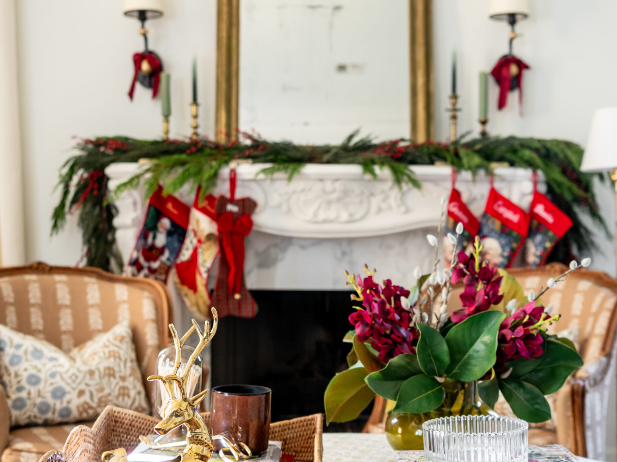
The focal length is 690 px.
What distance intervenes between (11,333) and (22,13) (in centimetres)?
145

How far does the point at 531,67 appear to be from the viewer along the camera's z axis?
293cm

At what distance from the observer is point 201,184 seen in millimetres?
2556

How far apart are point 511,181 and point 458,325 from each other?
1.76 meters

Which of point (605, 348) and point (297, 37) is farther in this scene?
point (297, 37)

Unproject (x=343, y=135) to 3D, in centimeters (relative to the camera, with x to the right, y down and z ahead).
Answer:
(15, -40, 286)

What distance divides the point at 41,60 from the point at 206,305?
4.09 feet

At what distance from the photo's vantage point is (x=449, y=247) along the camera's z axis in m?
2.52

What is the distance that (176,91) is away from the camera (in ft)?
9.55

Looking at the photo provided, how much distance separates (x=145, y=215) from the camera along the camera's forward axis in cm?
259

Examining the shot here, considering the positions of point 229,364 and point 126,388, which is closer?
point 126,388

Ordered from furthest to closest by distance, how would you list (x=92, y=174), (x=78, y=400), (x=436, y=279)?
1. (x=92, y=174)
2. (x=78, y=400)
3. (x=436, y=279)

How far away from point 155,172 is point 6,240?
72 centimetres

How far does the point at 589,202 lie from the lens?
2.70 metres

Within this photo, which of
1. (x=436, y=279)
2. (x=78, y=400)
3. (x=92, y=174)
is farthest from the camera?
(x=92, y=174)

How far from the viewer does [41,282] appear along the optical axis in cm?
236

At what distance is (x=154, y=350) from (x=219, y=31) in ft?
4.49

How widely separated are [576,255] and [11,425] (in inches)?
84.8

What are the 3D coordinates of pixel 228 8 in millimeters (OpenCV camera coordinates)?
(-328, -919, 2863)

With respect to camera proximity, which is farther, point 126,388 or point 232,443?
point 126,388

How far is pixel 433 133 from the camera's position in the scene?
2.88 metres

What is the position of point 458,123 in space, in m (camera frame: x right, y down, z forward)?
(0.64, -0.46, 2.93)

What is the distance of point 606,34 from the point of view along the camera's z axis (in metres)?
2.93
